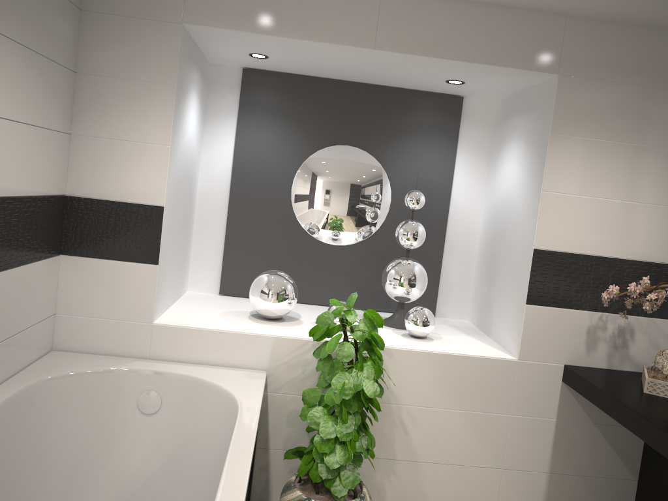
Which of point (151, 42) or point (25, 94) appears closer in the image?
point (25, 94)

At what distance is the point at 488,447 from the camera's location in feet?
9.47

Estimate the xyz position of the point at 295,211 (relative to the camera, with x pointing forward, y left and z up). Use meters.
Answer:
(3.55, 0.23, 0.13)

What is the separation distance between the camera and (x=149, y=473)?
258 cm

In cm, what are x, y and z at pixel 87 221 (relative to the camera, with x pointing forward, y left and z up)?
(268, 114, 5)

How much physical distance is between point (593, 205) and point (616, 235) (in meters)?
0.19

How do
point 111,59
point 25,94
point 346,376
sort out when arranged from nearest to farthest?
point 25,94, point 346,376, point 111,59

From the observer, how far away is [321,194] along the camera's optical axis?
351 cm

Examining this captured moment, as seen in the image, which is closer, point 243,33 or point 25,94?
point 25,94

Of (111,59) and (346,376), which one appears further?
(111,59)

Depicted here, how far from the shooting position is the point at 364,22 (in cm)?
269

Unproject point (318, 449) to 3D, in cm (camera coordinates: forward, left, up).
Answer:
(245, 6, -93)

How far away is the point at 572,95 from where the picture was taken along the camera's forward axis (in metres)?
2.78

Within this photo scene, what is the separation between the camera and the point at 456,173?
11.9 ft

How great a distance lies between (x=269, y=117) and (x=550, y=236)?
69.0 inches

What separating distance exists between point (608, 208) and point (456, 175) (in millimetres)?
1010

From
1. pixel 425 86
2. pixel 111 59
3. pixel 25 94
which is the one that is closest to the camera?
pixel 25 94

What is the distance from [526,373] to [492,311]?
48 cm

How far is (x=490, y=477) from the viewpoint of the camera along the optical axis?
2897 mm

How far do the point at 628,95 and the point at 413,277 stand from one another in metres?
1.40

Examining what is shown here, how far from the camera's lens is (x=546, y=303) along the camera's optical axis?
2.85 metres

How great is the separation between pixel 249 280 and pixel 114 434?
126 centimetres

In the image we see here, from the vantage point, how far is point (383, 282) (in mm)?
3288
